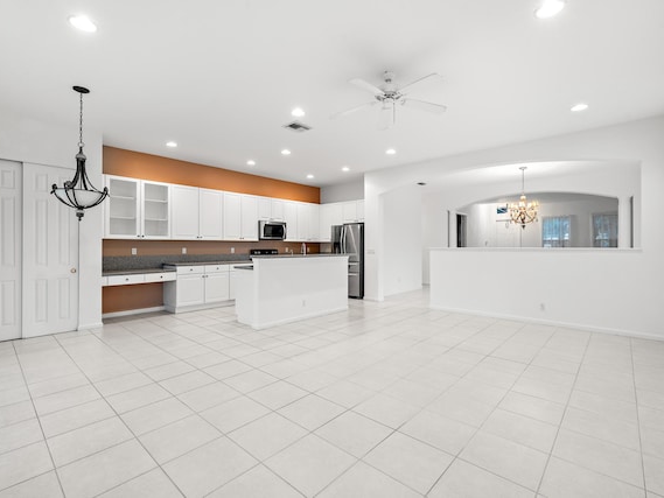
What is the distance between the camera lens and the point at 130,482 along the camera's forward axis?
1.73 m

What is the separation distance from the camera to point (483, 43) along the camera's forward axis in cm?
279

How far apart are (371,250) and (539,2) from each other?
5.44 m

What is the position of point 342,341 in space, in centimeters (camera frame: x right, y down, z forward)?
(13, 119, 429)

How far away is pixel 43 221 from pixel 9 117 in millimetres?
1345

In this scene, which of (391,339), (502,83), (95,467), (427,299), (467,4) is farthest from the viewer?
(427,299)

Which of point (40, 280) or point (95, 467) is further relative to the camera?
point (40, 280)

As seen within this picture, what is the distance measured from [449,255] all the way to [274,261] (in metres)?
3.33

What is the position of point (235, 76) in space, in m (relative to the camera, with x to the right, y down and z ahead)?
(-0.97, -1.72, 3.32)

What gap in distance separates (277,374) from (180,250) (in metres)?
4.38

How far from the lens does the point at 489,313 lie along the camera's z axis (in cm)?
577

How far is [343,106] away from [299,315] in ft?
10.7

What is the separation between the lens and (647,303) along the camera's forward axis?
4508 millimetres

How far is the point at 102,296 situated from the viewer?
5.46m

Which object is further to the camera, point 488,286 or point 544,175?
point 544,175

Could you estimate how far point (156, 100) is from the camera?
3.85 m

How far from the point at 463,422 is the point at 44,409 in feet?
10.2

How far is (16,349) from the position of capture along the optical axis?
395cm

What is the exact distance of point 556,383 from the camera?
3013 millimetres

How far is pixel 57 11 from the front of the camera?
2365mm

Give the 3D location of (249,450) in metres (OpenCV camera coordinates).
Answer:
(-0.50, 1.22, 2.00)

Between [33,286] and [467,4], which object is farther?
[33,286]

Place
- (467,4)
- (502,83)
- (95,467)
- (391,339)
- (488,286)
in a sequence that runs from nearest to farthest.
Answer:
1. (95,467)
2. (467,4)
3. (502,83)
4. (391,339)
5. (488,286)
